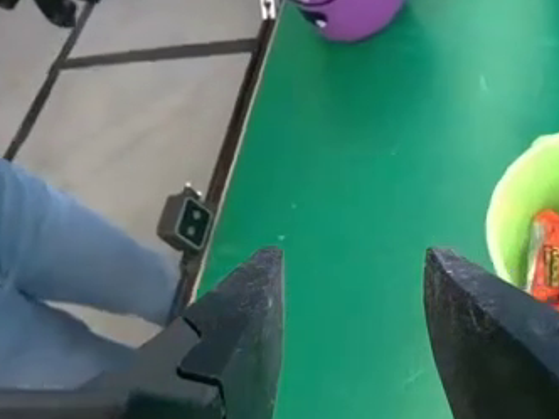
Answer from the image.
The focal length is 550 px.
measured distance the surface at (441, 204) to the surface at (69, 118) ... 2.13 m.
measured distance the surface at (467, 110) to the surface at (85, 185) ... 1.78 m.
measured distance the surface at (522, 182) to the surface at (453, 113) ... 0.18 m.
depth reading for the surface at (85, 185) ... 2.07 m.
depth reading for the surface at (467, 110) ... 0.52 m.
farthest of the surface at (199, 58) and the surface at (453, 113) ... The surface at (199, 58).
depth to the surface at (522, 182) ... 0.36 m.
